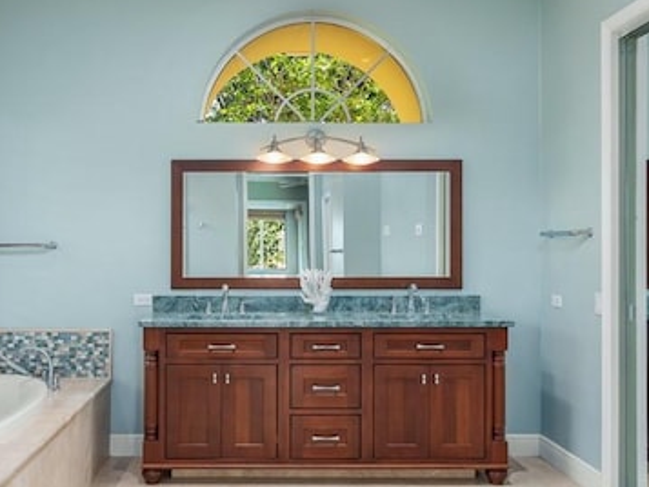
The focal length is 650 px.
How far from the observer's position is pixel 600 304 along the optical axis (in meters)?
3.52

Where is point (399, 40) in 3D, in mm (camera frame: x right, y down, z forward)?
(457, -1279, 4199)

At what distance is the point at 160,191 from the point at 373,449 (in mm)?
1973

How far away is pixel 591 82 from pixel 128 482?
331 cm

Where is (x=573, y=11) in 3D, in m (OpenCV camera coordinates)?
(1.38, -1.31, 3.87)

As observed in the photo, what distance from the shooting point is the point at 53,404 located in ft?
10.7

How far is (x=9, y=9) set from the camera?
12.7 feet

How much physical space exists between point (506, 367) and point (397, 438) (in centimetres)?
92

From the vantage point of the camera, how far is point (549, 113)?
4162 millimetres

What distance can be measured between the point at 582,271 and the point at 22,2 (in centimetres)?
369

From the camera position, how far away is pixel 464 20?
424 cm

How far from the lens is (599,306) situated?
11.6 ft

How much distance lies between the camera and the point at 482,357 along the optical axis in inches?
143

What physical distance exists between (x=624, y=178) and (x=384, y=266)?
1.40 meters

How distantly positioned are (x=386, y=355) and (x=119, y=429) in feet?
5.72

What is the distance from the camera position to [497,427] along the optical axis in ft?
11.9

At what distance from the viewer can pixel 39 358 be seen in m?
3.84

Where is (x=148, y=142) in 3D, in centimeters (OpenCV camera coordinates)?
(-111, -63, 397)
